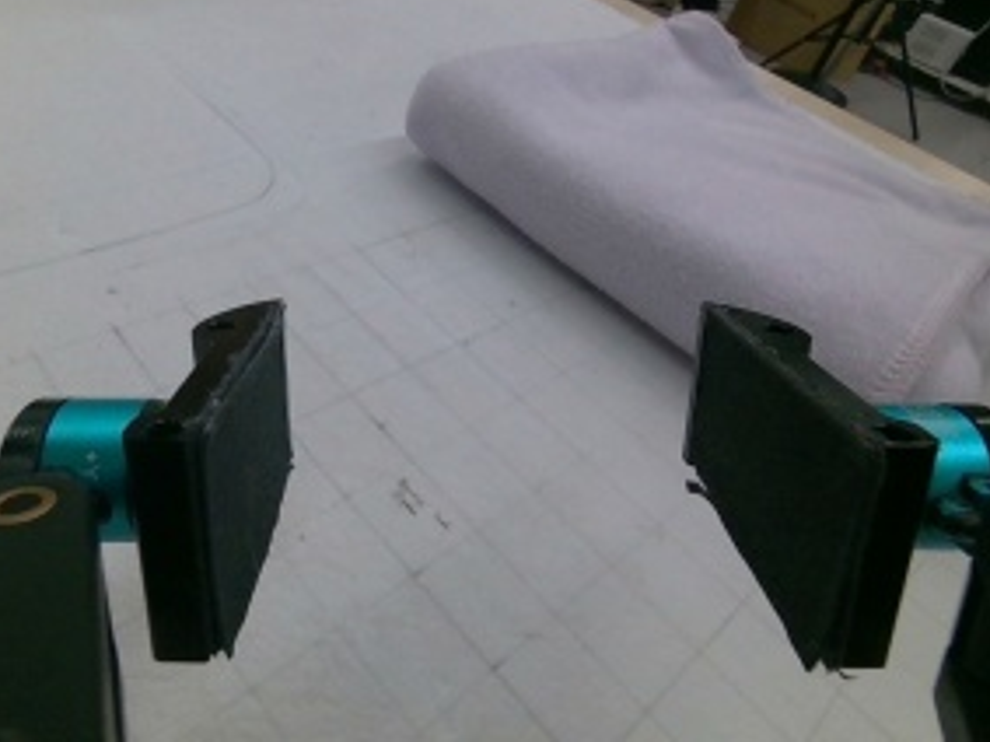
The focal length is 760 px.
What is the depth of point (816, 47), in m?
2.541
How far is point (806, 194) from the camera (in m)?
0.269
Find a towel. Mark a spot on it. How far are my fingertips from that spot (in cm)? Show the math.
Where the fingertips would meet: pixel (481, 372), depth ≈ 11.4 cm
Towel: pixel (697, 194), depth ≈ 23.8 cm
Ahead = object depth - fingertip depth = 23.8 - 11.4 = 12.4 cm
Right of the fingertips ≈ 7.8 cm
Down from the fingertips ≈ -4.8 cm
Distance = √(ahead² + right² + down²) = √(12.4² + 7.8² + (-4.8)²) = 15.4 cm
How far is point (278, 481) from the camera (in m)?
0.101
